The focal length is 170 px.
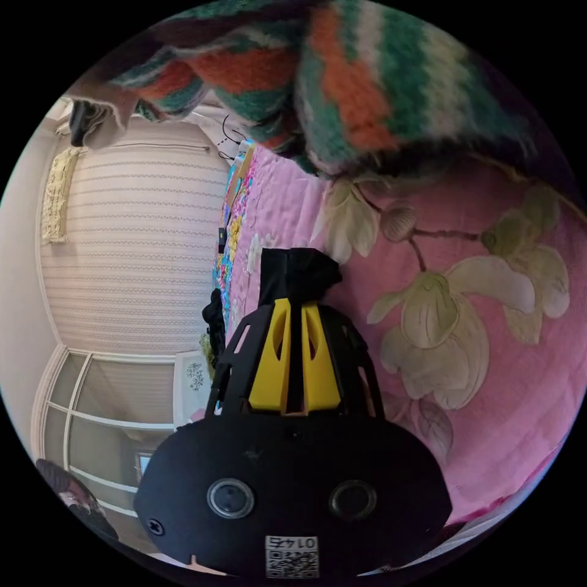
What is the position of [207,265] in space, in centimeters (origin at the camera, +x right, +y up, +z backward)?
(-93.9, 37.4, -167.0)

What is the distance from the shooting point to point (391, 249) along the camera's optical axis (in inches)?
4.69

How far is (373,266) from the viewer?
0.442 feet

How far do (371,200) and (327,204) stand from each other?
0.064m

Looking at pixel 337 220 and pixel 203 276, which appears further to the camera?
pixel 203 276

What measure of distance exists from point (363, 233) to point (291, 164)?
0.774 feet

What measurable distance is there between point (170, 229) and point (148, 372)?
73.03 inches

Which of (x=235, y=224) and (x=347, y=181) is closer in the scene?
(x=347, y=181)

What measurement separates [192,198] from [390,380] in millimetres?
1876

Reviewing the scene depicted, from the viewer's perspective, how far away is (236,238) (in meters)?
0.695

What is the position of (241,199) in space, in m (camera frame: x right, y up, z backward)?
(-0.245, 0.458, -0.680)

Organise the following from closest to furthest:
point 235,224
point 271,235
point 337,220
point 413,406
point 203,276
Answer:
point 413,406 → point 337,220 → point 271,235 → point 235,224 → point 203,276

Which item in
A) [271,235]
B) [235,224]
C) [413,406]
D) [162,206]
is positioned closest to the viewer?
[413,406]

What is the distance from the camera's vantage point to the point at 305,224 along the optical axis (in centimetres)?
22.8

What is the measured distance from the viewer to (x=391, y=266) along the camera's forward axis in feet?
0.394

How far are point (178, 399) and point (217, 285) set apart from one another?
1318mm

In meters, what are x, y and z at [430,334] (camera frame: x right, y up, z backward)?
(0.090, -0.023, -0.092)

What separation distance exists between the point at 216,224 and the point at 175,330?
4.486ft

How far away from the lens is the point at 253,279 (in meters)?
0.415

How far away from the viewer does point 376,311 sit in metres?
0.132

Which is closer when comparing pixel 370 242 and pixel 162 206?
pixel 370 242

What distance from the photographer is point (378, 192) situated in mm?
122

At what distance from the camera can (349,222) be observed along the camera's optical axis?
0.494ft
